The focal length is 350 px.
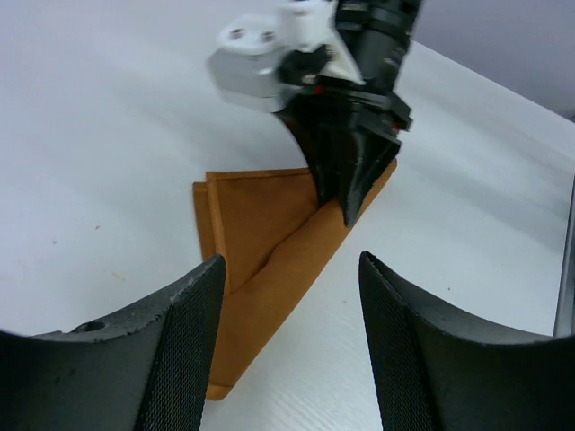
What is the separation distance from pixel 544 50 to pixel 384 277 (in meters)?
0.628

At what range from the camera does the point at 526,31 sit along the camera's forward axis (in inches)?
21.38

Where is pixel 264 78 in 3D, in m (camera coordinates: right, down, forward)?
(-0.013, -0.064, 0.162)

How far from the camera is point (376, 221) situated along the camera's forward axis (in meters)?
0.331

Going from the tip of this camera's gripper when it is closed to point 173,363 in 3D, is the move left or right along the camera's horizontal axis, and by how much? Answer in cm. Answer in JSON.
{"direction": "left", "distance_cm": 2.8}

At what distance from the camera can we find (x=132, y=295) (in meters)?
0.241

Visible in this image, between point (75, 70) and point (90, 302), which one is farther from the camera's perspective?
point (75, 70)

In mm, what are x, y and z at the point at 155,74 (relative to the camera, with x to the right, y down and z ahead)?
(-153, -160, 391)

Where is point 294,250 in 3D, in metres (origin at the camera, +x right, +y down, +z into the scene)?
(0.001, 0.025, 0.274)

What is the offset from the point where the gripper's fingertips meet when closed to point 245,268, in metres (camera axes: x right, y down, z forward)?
(-0.034, 0.021, 0.122)

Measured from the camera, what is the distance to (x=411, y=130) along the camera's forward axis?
434mm

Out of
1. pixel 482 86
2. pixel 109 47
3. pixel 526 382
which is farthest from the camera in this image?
pixel 482 86

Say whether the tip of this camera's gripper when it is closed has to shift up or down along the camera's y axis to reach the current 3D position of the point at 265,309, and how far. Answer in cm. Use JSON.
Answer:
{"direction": "down", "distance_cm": 4.4}

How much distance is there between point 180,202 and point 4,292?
0.430 feet

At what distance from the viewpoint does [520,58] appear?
568mm

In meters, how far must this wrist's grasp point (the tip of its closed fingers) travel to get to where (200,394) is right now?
0.060

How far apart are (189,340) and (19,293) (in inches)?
7.71

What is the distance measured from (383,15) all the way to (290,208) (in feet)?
0.538

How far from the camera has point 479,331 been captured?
7.4 cm

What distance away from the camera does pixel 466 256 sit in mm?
329

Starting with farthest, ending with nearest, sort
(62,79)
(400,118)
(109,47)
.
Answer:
1. (109,47)
2. (62,79)
3. (400,118)

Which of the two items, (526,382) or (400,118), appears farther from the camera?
(400,118)

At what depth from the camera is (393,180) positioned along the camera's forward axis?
14.55 inches

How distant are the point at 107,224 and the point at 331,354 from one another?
0.634ft

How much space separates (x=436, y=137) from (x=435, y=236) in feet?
0.521

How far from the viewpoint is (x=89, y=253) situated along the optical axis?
25.3 cm

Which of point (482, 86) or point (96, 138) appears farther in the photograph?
point (482, 86)
